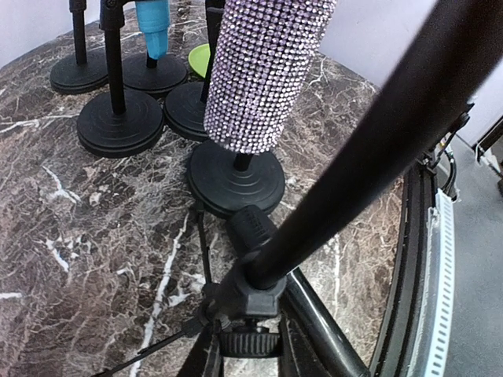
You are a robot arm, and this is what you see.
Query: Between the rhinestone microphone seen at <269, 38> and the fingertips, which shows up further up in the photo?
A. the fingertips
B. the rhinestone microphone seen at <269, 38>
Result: B. the rhinestone microphone seen at <269, 38>
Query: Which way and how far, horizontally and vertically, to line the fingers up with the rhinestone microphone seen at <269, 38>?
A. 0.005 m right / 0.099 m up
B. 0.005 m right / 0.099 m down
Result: A. 0.005 m right / 0.099 m up
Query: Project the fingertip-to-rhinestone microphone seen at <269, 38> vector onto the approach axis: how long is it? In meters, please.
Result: 0.024 m
